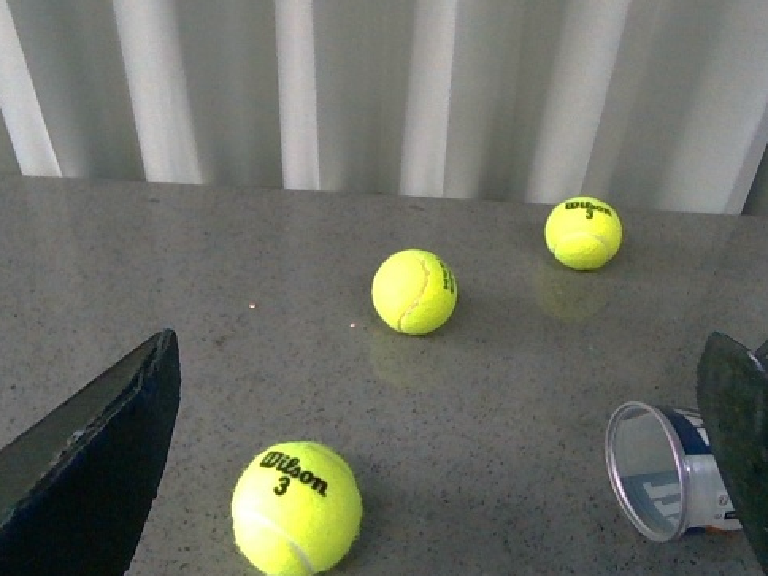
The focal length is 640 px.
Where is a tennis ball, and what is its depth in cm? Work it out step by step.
Position in the image: (297, 502)
Edges: (232, 510), (360, 510)
Span in pixels = 360 - 232 = 128 px
Physical span ≈ 6.6 cm
Depth = focal length × physical span / span in pixels = 640 × 6.6 / 128 = 33.0 cm
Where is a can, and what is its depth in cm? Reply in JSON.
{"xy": [664, 510], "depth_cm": 38.0}
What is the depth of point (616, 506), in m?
0.385
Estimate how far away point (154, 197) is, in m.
0.677
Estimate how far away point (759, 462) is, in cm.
8.6
